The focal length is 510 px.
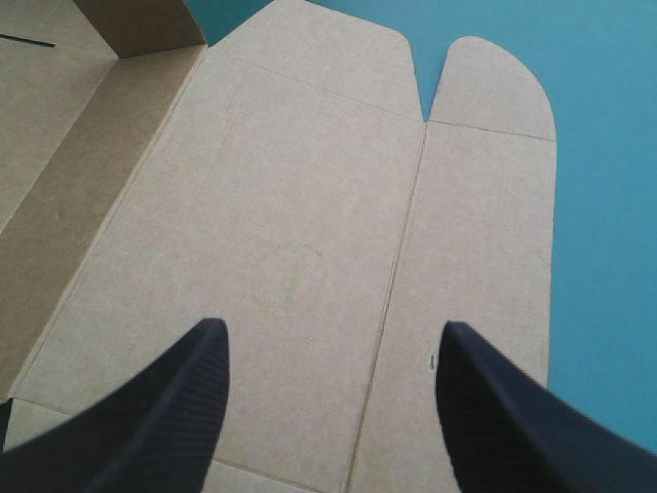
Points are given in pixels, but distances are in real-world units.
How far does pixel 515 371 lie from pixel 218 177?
1.023 feet

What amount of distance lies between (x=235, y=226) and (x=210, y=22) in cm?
23.2

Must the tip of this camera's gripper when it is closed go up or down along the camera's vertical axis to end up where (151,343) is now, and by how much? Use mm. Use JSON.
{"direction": "down", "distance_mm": 41}

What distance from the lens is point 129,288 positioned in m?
0.33

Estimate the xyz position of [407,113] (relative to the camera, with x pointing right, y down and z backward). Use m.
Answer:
(0.065, -0.090, -0.416)

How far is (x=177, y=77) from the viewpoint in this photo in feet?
1.40

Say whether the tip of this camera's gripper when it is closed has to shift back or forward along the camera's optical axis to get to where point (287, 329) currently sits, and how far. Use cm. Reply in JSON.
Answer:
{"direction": "forward", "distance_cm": 19.7}

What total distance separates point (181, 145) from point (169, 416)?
1.092 ft

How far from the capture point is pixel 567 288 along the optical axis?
336 millimetres

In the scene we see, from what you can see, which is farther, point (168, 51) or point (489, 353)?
point (168, 51)

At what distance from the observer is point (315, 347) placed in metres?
0.31

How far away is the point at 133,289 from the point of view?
32.5 centimetres

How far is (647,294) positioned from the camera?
1.092 ft

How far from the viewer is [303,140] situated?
1.323ft

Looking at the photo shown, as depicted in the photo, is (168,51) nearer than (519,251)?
No

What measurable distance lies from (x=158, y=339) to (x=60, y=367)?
0.185 ft

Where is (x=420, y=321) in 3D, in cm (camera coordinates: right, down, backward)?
(5.9, 6.3, -32.4)

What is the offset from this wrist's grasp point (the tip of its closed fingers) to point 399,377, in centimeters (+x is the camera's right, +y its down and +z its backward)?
(4.2, 6.1, -18.4)

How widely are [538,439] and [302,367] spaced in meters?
0.25

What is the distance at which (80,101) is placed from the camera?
1.410 feet

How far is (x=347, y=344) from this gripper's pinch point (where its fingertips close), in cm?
19.9

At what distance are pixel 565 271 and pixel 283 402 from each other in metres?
0.20

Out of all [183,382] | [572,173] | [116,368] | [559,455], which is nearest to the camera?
[559,455]

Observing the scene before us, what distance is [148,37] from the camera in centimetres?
43.7

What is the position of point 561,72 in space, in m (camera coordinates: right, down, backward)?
(0.200, -0.129, -0.439)

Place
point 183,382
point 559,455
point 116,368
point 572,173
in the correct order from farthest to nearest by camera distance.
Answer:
point 572,173, point 116,368, point 183,382, point 559,455

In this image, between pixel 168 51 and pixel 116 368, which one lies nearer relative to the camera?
pixel 116 368
